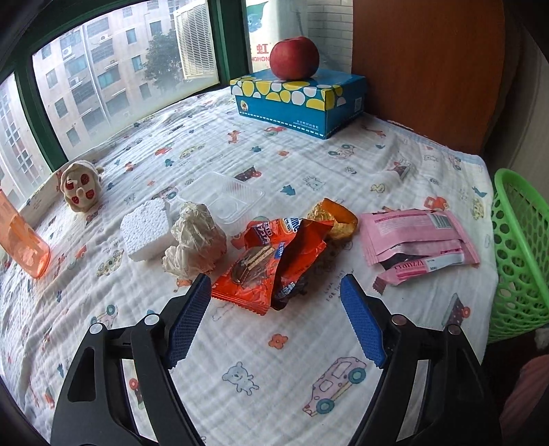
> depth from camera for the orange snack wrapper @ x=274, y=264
14.5 centimetres
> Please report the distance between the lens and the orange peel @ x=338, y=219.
18.4 centimetres
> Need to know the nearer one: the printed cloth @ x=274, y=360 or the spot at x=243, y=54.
The printed cloth @ x=274, y=360
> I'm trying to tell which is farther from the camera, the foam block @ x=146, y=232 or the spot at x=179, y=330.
The foam block @ x=146, y=232
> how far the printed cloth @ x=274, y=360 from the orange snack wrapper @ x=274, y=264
7.3 centimetres
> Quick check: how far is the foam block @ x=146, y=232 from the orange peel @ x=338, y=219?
18.9 centimetres
